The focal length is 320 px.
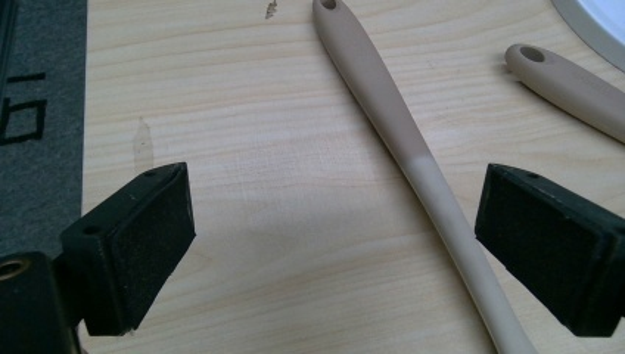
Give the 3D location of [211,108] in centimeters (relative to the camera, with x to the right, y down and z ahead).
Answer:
(-5.6, -3.8, 17.7)

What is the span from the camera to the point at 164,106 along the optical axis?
176 mm

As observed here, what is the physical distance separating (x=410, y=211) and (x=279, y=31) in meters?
0.13

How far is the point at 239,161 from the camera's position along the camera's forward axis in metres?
0.17

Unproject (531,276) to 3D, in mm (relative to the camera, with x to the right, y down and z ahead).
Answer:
(56, 25, 81)

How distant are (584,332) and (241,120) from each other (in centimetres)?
15.8

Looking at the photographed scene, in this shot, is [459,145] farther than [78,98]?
No

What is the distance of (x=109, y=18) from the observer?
0.635ft

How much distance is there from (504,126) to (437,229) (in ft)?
0.26

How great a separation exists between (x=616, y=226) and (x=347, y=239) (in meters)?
0.10

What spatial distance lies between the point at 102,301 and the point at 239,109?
0.13m

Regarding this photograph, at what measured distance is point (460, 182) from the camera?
0.552 ft

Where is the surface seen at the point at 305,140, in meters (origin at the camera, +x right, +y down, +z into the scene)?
(-0.003, -0.020, 0.172)

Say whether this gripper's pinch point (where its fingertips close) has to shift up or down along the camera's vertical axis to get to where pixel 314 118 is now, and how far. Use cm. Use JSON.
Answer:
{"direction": "up", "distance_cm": 3.4}

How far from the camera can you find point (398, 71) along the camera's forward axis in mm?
189

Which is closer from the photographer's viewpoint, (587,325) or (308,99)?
(587,325)

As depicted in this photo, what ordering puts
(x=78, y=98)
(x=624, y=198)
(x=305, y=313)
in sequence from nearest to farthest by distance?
(x=305, y=313) < (x=624, y=198) < (x=78, y=98)

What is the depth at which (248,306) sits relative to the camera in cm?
14.5

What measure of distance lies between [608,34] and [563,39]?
2.1 centimetres

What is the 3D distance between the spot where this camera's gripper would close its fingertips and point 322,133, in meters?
0.07

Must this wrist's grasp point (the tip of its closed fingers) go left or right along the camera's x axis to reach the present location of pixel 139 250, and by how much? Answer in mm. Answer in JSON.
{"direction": "left", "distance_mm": 48}

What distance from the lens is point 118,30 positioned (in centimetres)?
19.1

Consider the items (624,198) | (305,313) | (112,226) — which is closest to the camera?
(112,226)

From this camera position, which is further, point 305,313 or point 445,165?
point 445,165

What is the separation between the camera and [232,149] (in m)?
0.17

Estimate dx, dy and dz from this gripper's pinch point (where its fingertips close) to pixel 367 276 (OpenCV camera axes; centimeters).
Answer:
(1.6, 4.5, 4.0)

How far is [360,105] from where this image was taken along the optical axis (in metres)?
0.17
